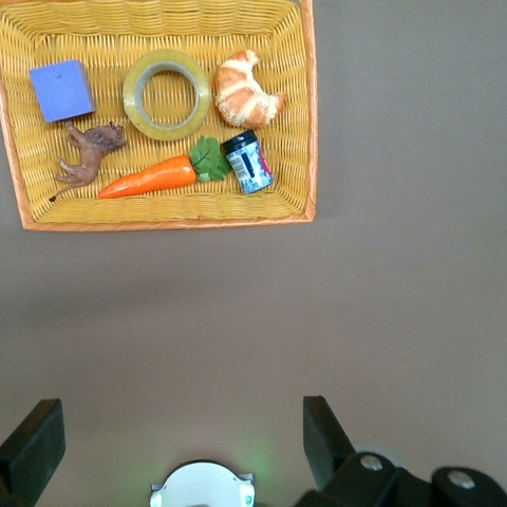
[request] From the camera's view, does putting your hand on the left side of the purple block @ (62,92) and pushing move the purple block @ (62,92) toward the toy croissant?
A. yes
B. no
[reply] A
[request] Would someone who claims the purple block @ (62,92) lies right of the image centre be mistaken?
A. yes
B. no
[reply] A
